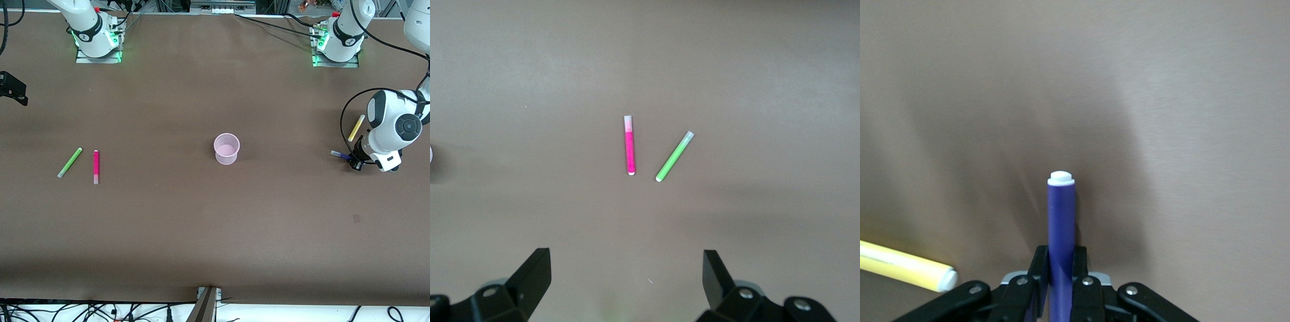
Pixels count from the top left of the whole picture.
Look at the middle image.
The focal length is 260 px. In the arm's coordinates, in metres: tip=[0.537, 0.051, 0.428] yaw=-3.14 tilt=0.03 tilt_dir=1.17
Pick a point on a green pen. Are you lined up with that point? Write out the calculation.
Green pen: at (674, 156)
Going straight down, the gripper lands at: (642, 160)
Error right in the image ≈ 0.071 m
Error up in the image ≈ 0.010 m
Image right, in the arm's axes = (cos(yaw), sin(yaw)) = (cos(-3.14), sin(-3.14)) = (-1.000, -0.002)
Image up, in the arm's axes = (-sin(yaw), cos(yaw)) = (0.002, -1.000)
Move = error right × image right + error up × image up = 0.071 × (-1.000, -0.002) + 0.010 × (0.002, -1.000) = (-0.071, -0.010) m
New position = tip + move = (0.537, 0.051) + (-0.071, -0.010) = (0.466, 0.041) m
Length of the move = √((-0.071)² + (-0.010)²) = 0.072 m
Lined up (within 0.02 m)? 0.072 ≥ 0.02, so no
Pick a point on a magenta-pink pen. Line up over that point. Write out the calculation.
Magenta-pink pen: at (629, 145)
Going straight down, the gripper lands at: (642, 160)
Error right in the image ≈ -0.028 m
Error up in the image ≈ 0.036 m
Image right, in the arm's axes = (cos(yaw), sin(yaw)) = (cos(-3.14), sin(-3.14)) = (-1.000, -0.002)
Image up, in the arm's axes = (-sin(yaw), cos(yaw)) = (0.002, -1.000)
Move = error right × image right + error up × image up = -0.028 × (-1.000, -0.002) + 0.036 × (0.002, -1.000) = (0.028, -0.036) m
New position = tip + move = (0.537, 0.051) + (0.028, -0.036) = (0.565, 0.015) m
Length of the move = √(0.028² + (-0.036)²) = 0.046 m
Lined up already (within 0.02 m)? 0.046 ≥ 0.02, so no
